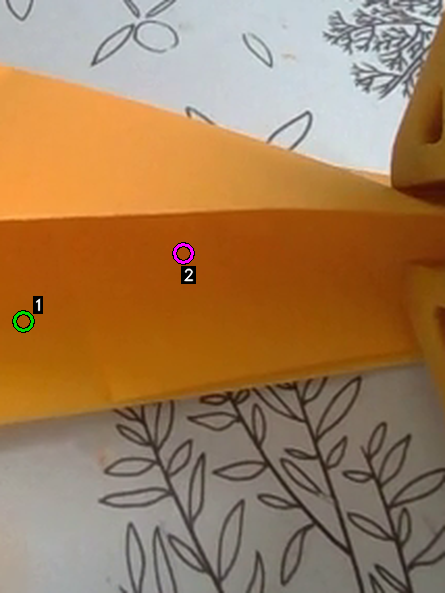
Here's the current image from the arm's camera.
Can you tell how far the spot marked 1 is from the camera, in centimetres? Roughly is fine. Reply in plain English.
8 cm from the camera.
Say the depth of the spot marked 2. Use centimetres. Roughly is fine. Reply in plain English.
Around 9 cm.
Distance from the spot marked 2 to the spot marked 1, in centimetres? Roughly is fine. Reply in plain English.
Approximately 2 cm.
